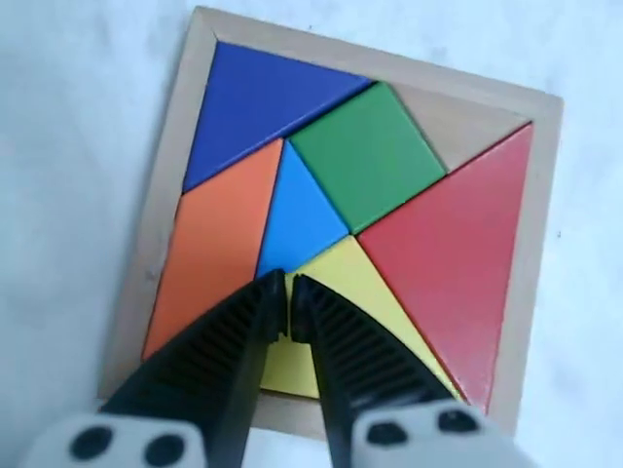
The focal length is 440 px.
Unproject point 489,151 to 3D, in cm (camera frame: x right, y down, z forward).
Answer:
(5.9, -2.4, 14.3)

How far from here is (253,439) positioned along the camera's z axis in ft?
0.436

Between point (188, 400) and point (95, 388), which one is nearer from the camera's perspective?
point (188, 400)

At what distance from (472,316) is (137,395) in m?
0.100

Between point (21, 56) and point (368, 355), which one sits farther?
point (21, 56)

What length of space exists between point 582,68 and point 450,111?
0.160 ft

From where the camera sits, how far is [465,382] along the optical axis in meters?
0.137

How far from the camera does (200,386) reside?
88mm

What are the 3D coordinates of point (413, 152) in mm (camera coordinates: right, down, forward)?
(34, -24, 140)

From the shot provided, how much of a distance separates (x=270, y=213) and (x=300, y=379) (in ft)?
0.168

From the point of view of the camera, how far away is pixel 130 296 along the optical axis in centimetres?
13.1

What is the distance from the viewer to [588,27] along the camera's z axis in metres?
0.149

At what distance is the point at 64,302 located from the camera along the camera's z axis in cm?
13.1

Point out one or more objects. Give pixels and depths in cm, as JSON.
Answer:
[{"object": "square wooden tray", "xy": [526, 245], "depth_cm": 14.1}, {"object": "yellow triangle", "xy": [360, 283], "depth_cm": 13.7}, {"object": "green square", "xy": [369, 157], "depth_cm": 13.9}]

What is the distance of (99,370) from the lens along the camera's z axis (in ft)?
0.425

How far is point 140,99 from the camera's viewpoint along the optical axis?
0.138m

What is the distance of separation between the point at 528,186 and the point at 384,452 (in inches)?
4.11

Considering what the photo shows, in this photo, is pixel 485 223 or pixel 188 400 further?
pixel 485 223
